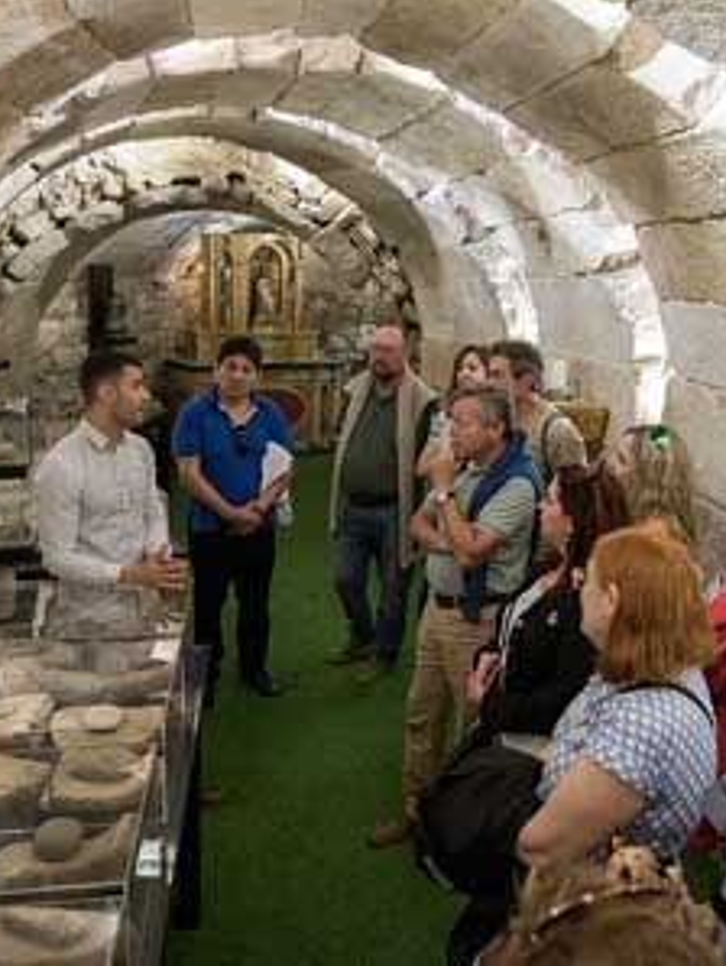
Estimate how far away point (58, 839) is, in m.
2.15
